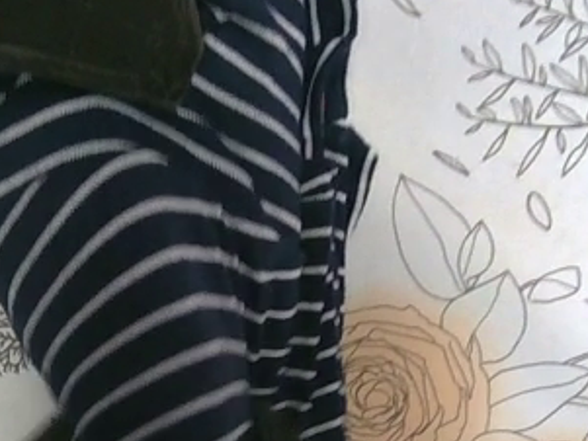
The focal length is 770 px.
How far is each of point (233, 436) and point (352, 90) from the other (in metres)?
0.075

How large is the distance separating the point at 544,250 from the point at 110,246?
0.282 feet

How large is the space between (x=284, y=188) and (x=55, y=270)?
4.3cm

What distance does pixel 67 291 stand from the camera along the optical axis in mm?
114

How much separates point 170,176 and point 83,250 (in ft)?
0.059

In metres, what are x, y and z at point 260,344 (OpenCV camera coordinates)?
(-0.006, 0.021, 0.132)

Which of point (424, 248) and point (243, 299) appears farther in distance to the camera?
point (424, 248)

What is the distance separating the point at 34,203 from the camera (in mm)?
116

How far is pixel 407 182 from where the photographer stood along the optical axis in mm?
157

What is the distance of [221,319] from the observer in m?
0.116

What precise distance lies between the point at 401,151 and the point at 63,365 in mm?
79

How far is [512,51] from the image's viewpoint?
0.156 metres

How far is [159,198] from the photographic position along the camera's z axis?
0.117 meters

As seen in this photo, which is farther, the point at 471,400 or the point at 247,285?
the point at 471,400

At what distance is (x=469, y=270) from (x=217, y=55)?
6.4 cm

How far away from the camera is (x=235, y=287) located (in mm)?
124

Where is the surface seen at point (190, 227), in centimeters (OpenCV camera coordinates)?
(-1.6, 0.1, 11.8)

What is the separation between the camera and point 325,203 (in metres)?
0.148

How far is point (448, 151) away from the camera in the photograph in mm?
157

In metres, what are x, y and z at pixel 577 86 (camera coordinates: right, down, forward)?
(0.052, -0.024, 0.156)

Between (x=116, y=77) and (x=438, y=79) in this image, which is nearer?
(x=116, y=77)
